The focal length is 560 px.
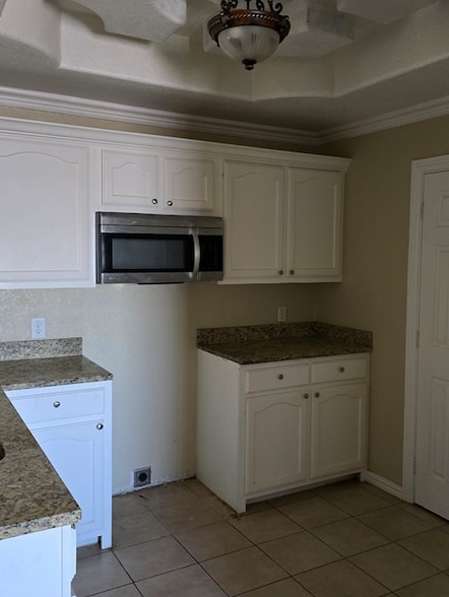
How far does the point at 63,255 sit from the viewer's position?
3029 millimetres

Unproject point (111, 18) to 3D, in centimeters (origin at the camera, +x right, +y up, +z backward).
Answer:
(-47, 117, -234)

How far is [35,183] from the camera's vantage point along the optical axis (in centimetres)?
293

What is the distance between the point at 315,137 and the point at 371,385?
183 cm

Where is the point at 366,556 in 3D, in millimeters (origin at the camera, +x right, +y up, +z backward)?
(733, -1334, -2894)

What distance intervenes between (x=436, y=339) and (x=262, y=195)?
139cm

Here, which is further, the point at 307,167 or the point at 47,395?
the point at 307,167

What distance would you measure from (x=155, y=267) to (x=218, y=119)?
1.10 m

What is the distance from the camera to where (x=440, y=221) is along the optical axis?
3.20m

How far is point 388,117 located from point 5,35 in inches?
88.1

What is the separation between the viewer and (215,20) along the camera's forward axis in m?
2.08

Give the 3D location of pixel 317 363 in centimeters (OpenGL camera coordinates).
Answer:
(59, -41, -353)

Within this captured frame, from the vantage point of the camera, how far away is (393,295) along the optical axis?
3551mm

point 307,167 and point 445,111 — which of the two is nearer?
point 445,111

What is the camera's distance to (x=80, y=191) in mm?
3040

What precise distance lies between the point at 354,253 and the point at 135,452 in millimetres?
1973

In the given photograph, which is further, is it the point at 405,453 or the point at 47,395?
the point at 405,453

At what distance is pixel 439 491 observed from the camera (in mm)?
3291

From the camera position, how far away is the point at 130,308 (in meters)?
3.55

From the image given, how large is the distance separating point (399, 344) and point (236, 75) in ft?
6.25

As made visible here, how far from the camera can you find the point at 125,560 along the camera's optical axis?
288cm
